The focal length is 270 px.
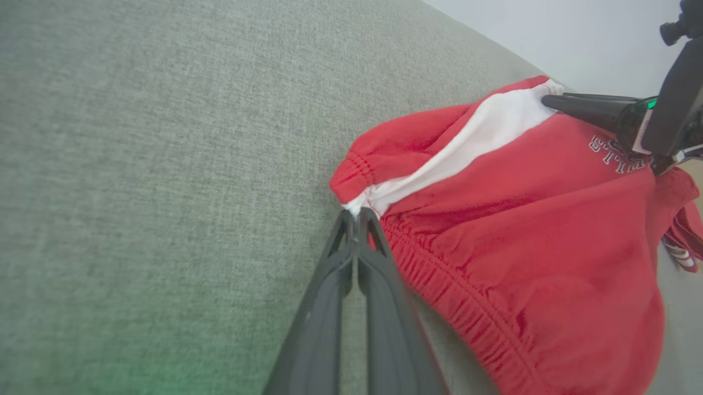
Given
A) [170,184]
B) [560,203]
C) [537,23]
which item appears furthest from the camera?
[537,23]

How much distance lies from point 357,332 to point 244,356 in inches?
1.62

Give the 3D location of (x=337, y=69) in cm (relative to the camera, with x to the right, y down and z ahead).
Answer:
(-0.9, -7.9, 15.0)

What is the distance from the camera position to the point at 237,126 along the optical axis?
0.359ft

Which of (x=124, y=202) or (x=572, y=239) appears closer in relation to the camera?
(x=124, y=202)

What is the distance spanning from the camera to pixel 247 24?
134mm

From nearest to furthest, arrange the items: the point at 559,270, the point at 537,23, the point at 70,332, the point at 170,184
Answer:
1. the point at 70,332
2. the point at 170,184
3. the point at 559,270
4. the point at 537,23

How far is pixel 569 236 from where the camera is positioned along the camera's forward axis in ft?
0.538

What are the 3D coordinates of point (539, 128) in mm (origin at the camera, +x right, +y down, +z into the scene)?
(149, -65, 211)

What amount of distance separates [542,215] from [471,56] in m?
0.178

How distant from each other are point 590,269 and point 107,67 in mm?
264

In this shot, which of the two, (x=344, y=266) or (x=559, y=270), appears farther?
(x=559, y=270)

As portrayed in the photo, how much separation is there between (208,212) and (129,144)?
0.035m

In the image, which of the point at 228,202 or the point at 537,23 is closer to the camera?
the point at 228,202

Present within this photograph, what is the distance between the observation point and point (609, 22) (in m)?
0.484

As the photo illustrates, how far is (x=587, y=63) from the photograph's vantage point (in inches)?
22.25

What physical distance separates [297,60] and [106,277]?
0.411 ft

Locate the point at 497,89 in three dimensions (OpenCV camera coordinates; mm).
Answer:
(131, -110, 240)

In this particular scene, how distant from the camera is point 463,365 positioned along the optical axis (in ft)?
0.393

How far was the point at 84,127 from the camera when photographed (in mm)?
84

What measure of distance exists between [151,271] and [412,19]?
269mm

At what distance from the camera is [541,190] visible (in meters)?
0.174

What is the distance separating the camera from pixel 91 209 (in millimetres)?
78
